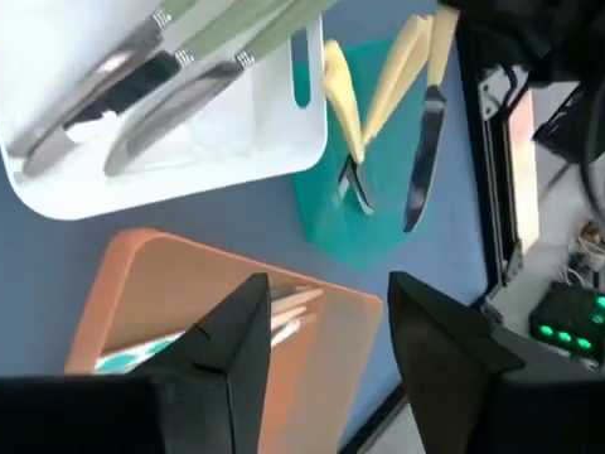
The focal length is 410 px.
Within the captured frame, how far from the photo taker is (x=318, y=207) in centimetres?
35.9

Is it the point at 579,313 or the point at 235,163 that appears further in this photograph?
the point at 579,313

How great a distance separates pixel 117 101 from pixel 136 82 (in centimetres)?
1.6

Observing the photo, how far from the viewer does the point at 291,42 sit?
29.5cm

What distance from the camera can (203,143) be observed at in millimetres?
310

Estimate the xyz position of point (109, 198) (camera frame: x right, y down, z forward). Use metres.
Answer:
(-0.101, -0.015, 0.209)

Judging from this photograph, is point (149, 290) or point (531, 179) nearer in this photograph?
point (149, 290)

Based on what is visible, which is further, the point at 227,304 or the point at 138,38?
the point at 138,38

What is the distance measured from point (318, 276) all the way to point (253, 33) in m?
0.245

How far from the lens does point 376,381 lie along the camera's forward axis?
534 mm

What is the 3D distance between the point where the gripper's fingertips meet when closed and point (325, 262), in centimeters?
32.0

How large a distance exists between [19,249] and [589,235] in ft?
13.977

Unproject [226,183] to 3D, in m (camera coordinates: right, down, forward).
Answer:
(-0.047, -0.026, 0.249)

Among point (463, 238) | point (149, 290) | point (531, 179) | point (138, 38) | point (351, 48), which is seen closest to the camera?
point (138, 38)

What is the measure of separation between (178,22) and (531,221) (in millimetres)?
696

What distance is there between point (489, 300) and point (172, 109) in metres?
0.587

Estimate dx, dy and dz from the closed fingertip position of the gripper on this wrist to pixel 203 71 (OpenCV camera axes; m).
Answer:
(-0.069, -0.117, 0.149)

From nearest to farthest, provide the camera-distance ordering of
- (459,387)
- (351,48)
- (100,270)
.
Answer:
(459,387), (100,270), (351,48)

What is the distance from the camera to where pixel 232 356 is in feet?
0.202

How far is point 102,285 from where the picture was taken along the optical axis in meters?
0.260

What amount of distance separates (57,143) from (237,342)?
9.09 inches

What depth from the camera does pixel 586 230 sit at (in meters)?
3.574

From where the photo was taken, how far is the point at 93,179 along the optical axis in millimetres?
264

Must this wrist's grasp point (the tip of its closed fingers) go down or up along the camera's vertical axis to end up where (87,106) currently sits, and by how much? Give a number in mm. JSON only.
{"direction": "up", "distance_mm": 90}

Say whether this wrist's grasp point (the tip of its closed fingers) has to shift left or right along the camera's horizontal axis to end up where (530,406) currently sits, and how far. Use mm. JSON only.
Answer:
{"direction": "right", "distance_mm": 24}

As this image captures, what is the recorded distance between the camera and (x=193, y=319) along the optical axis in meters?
0.337

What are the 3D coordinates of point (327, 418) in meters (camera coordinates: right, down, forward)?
(0.023, 0.187, 0.404)
